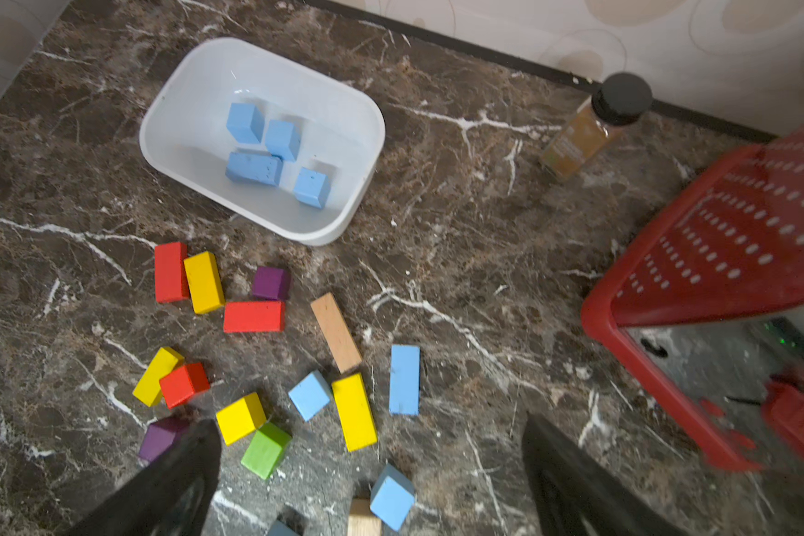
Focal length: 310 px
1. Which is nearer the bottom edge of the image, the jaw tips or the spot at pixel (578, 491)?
The spot at pixel (578, 491).
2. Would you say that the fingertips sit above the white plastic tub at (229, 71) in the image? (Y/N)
N.
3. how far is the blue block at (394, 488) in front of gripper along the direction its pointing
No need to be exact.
Approximately 10 cm.
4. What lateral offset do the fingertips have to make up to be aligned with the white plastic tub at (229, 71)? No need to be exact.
18 cm to the left.
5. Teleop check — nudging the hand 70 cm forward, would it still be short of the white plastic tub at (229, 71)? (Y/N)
N
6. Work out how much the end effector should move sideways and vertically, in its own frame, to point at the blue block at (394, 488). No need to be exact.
2 cm to the right, 21 cm down.
